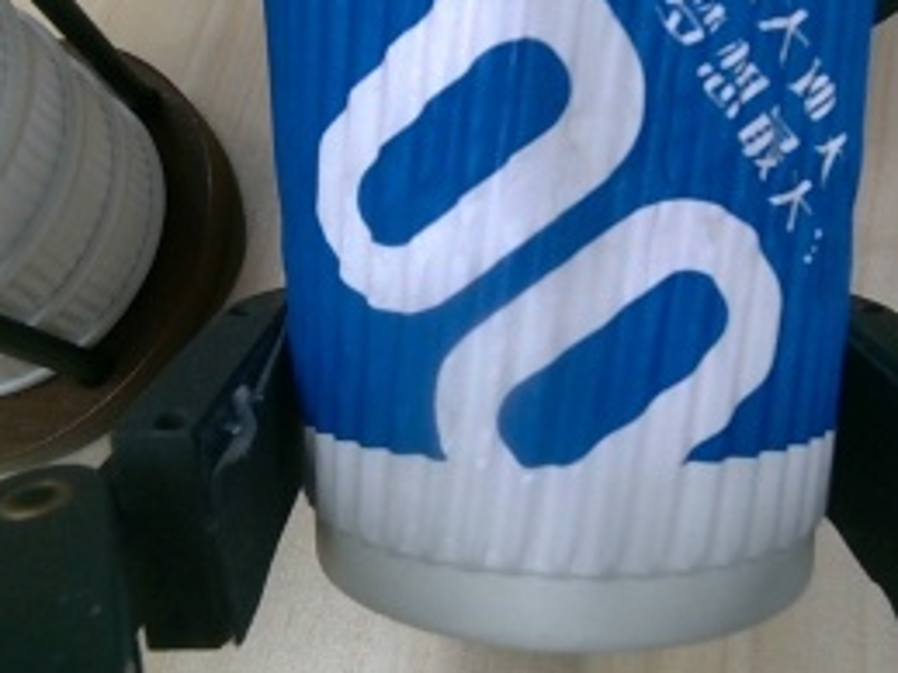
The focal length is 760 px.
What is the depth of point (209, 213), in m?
0.169
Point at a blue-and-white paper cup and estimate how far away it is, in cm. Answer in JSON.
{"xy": [570, 39], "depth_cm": 5.1}
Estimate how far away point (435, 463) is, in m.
0.060
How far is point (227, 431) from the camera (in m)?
0.067
